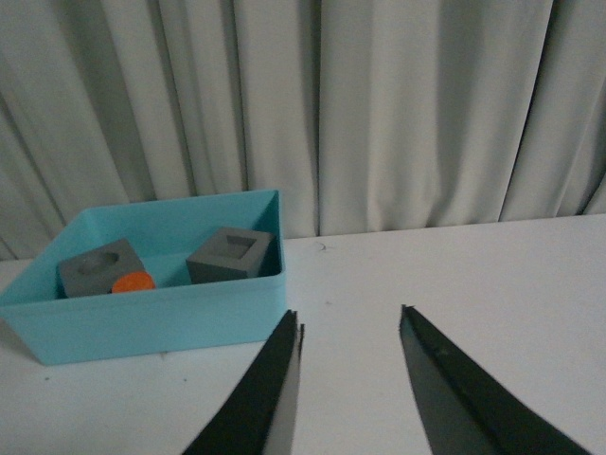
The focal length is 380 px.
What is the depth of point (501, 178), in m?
0.614
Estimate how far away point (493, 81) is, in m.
0.524
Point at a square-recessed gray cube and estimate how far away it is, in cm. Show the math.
Location: (232, 255)
Opposite edges: (188, 258), (266, 249)
Size in the image = √((266 − 188)² + (258 − 249)²) = 79 px
Actual size ≈ 10.1 cm
Distance = focal length × actual size ÷ size in the image = 380 × 10.1 ÷ 79 = 48.6 cm
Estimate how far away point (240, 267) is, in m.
0.459
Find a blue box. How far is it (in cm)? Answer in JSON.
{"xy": [182, 315], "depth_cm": 42.5}
